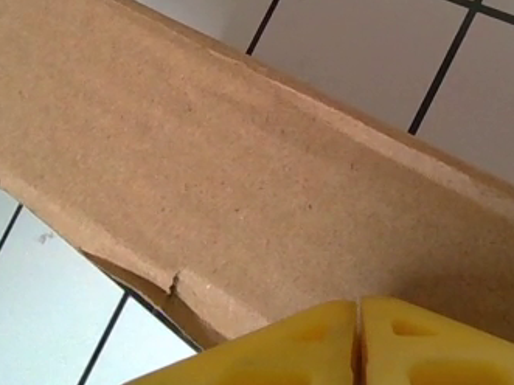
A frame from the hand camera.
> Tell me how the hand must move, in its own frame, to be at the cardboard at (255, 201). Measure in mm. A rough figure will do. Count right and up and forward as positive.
[-18, 8, 22]
